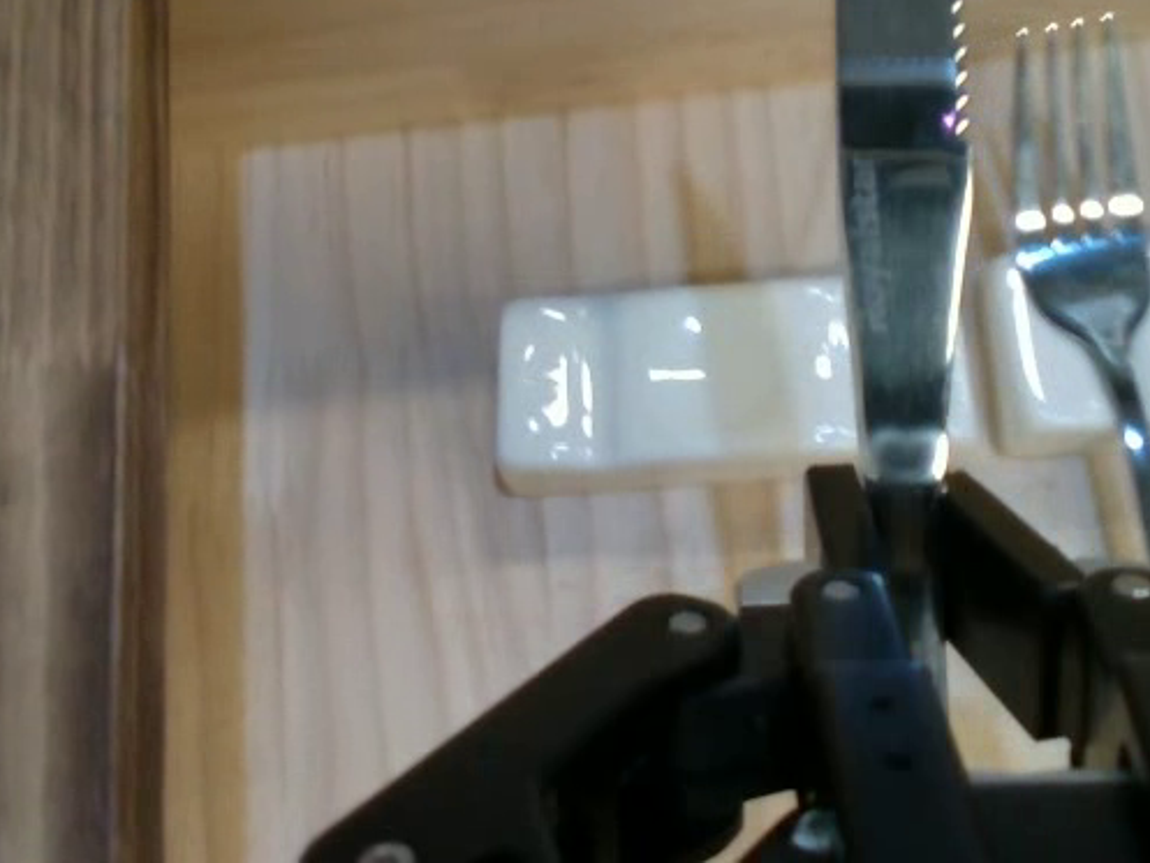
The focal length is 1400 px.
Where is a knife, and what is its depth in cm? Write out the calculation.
Location: (898, 28)
Edge pixels: (845, 222), (968, 215)
Span in the image = sqrt((968 - 845)**2 + (222 - 215)**2) = 123 px
True span ~ 1.5 cm
Depth = focal length * true span / span in the image = 1400 * 1.5 / 123 = 17.1 cm
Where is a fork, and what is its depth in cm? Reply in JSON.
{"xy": [1079, 248], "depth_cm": 30.3}
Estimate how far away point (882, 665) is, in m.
0.116
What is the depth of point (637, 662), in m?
0.128
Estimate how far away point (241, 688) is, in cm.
31.8
